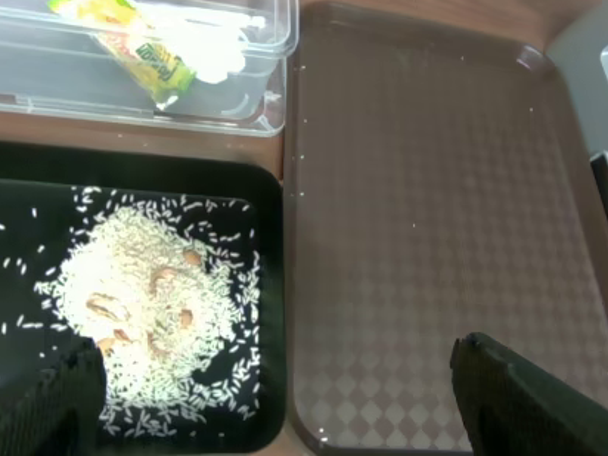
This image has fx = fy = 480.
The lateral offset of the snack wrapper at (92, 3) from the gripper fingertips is 15.3 centimeters left.
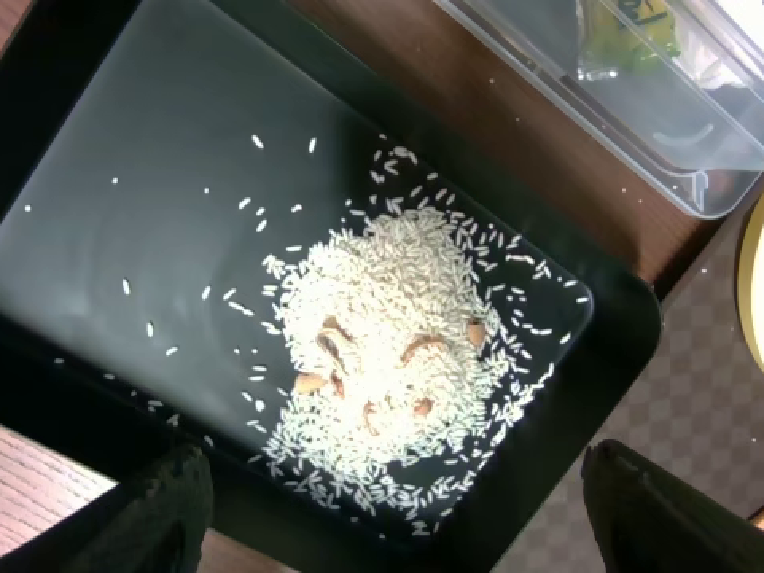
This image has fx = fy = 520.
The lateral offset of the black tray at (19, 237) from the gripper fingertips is 15.6 centimeters left.
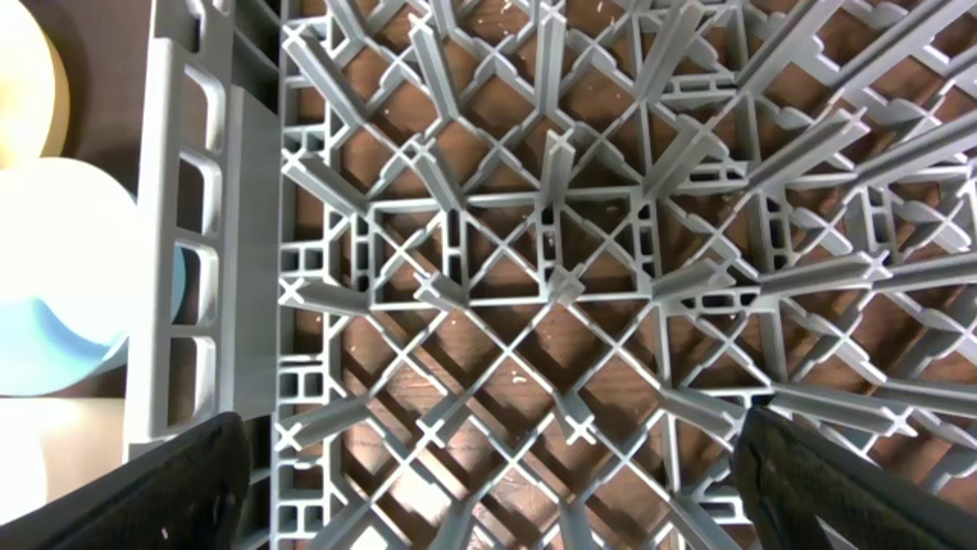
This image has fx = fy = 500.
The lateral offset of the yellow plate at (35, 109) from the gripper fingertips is 28.1 centimeters left.
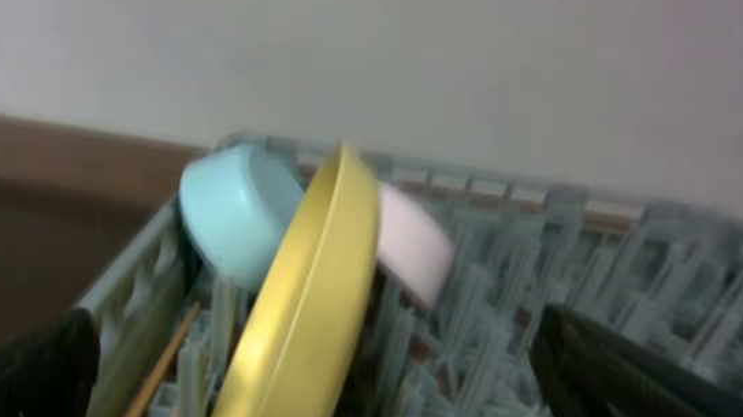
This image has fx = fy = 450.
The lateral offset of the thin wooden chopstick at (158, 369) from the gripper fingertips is 9.7 centimeters left.
